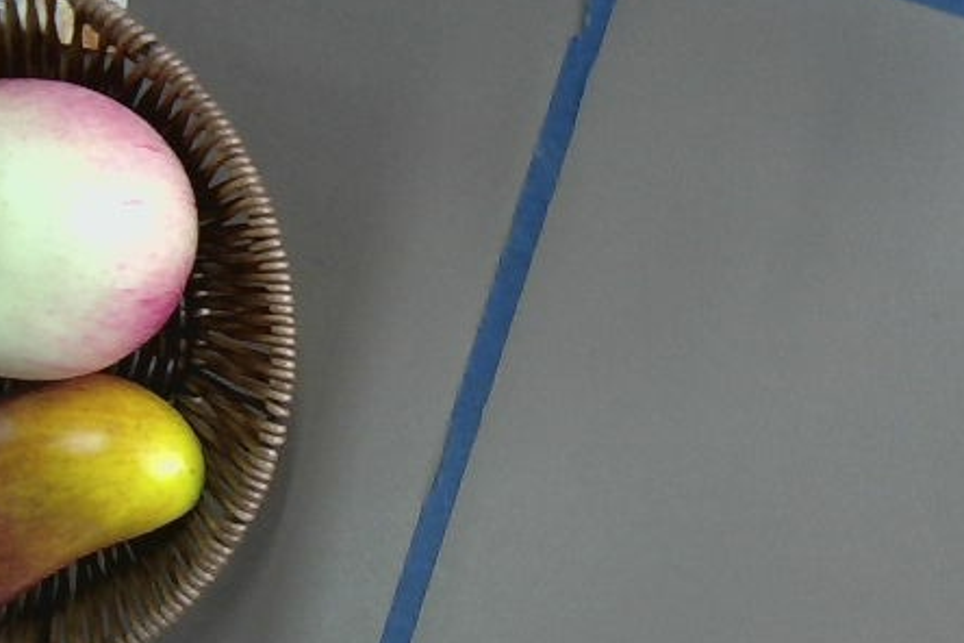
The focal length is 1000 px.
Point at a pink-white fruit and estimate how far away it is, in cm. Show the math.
Position in the image: (27, 213)
Opposite edges: (26, 79), (26, 379)
Span in the image = 379 - 79 = 300 px
True span ~ 8.0 cm
Depth = focal length * true span / span in the image = 1000 * 8.0 / 300 = 26.7 cm
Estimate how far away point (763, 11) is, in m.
0.318
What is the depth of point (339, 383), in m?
0.336
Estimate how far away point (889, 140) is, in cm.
32.2
